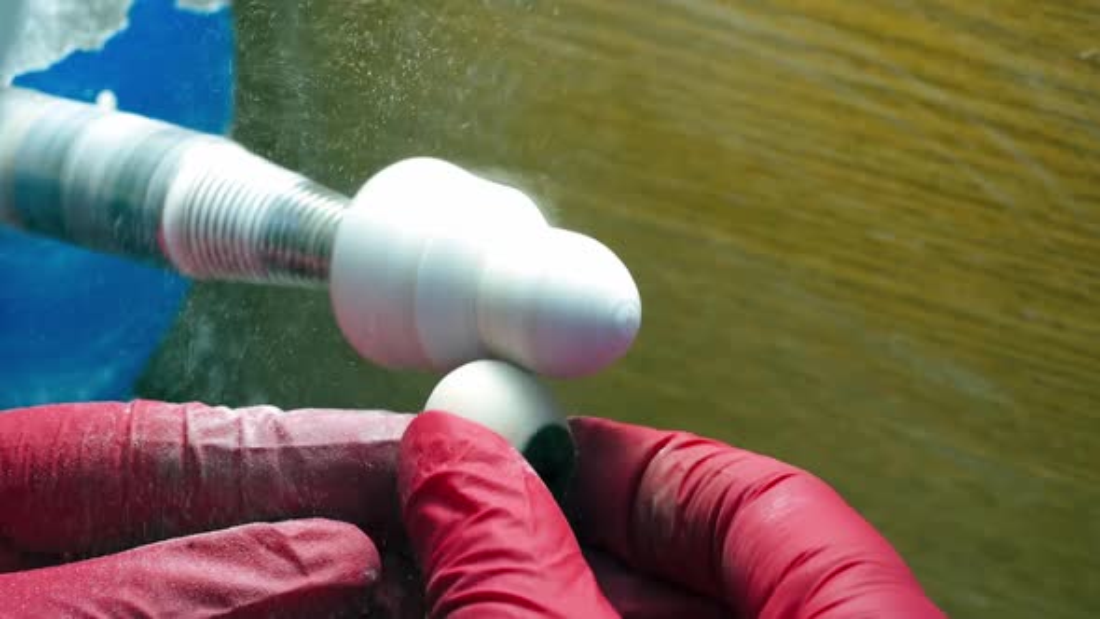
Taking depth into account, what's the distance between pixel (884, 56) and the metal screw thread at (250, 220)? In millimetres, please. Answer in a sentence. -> The distance separating pixel (884, 56) and the metal screw thread at (250, 220) is roughly 111 mm.
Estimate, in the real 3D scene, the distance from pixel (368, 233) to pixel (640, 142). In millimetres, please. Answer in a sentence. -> From pixel (368, 233) to pixel (640, 142) it is 63 mm.
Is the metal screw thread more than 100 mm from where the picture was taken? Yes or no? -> Yes.
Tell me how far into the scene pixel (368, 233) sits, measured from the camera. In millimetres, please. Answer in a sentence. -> The z-distance from the camera to pixel (368, 233) is 264 mm.
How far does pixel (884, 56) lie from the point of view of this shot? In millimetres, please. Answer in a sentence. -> The distance from the camera to pixel (884, 56) is 297 mm.
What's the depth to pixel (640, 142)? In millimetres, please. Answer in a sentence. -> Pixel (640, 142) is at a depth of 307 mm.
